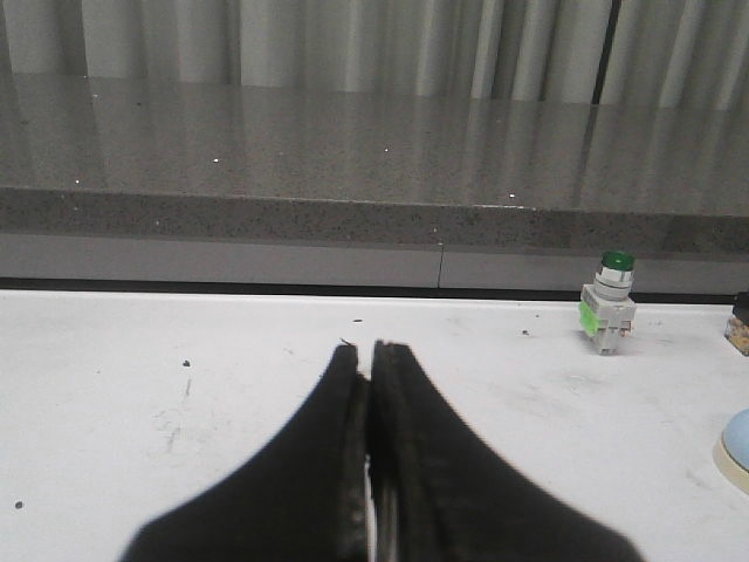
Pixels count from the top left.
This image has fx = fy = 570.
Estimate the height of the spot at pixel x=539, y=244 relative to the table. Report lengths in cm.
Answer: The spot at pixel x=539, y=244 is 6.0 cm above the table.
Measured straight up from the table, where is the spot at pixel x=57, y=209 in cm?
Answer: The spot at pixel x=57, y=209 is 7.6 cm above the table.
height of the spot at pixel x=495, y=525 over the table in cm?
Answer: Relative to the table, the height of the spot at pixel x=495, y=525 is 20.6 cm.
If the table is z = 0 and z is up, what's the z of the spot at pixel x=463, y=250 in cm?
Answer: The spot at pixel x=463, y=250 is 5.0 cm above the table.
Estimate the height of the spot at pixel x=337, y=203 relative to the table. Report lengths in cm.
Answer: The spot at pixel x=337, y=203 is 9.1 cm above the table.
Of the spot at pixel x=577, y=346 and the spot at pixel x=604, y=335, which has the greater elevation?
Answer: The one that's higher is the spot at pixel x=604, y=335.
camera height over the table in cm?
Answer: The camera is 25.6 cm above the table.
